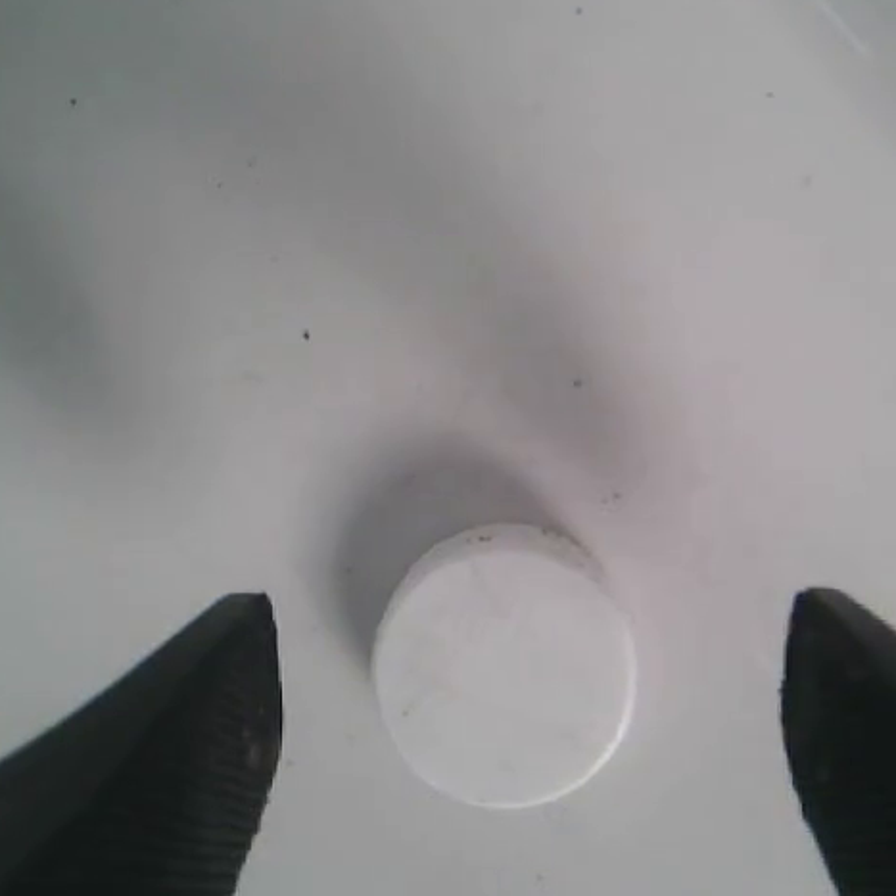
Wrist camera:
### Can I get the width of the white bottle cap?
1.6 inches

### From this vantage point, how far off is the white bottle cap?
5.9 inches

